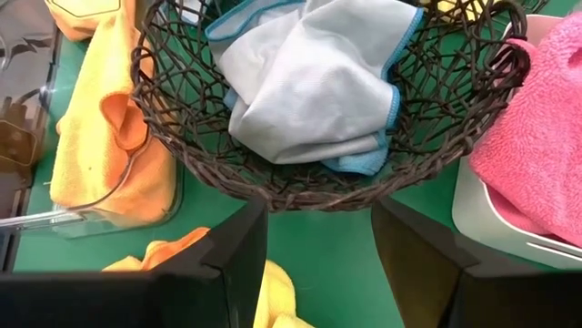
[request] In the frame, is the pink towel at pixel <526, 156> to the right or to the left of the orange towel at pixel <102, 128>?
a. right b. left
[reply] a
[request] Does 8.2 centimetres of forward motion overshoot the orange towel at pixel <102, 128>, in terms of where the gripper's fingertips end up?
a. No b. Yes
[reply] a
